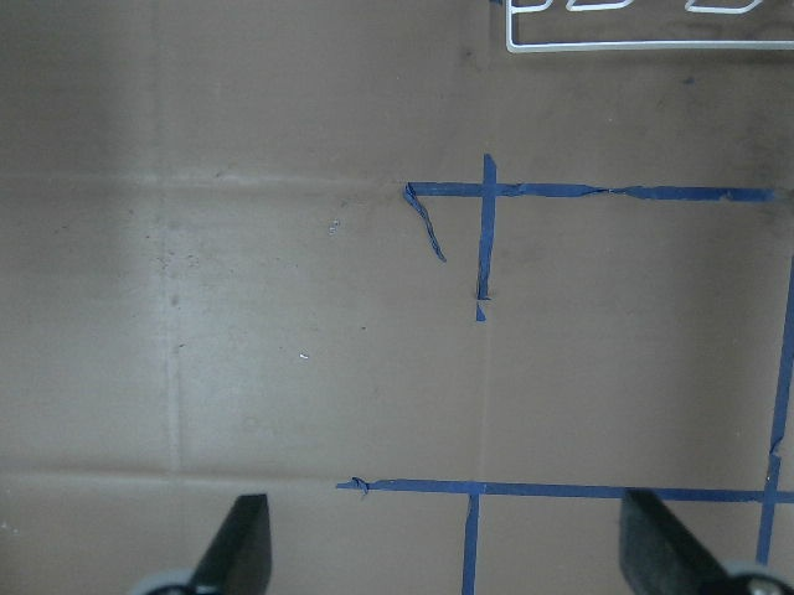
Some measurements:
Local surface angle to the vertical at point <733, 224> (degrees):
90
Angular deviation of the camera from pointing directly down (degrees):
9
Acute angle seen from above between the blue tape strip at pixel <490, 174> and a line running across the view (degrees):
88
